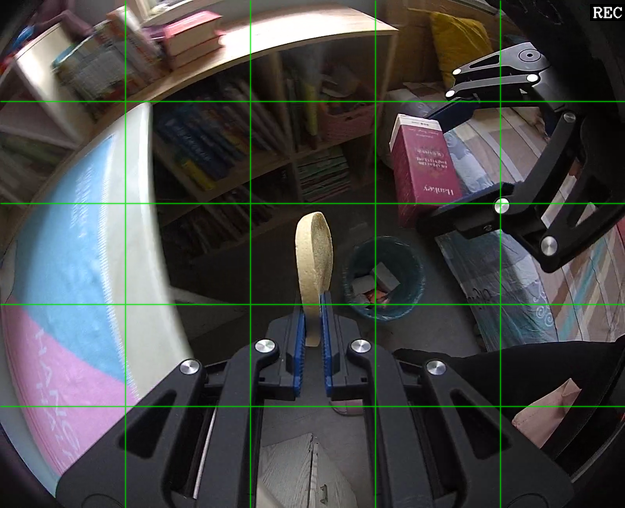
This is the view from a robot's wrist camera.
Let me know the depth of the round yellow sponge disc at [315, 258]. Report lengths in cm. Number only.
10.3
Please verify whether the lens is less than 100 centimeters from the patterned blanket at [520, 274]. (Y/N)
Y
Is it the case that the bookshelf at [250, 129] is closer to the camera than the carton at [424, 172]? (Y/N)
N
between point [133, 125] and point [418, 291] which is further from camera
point [418, 291]
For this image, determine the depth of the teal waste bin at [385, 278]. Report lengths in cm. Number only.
80.7
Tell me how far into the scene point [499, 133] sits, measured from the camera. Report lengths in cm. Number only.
61.6
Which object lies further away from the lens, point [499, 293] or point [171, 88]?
point [499, 293]
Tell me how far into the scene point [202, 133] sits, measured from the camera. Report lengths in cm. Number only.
49.9
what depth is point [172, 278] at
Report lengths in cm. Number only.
67.1
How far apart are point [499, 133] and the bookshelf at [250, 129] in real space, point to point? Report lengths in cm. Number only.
84.8
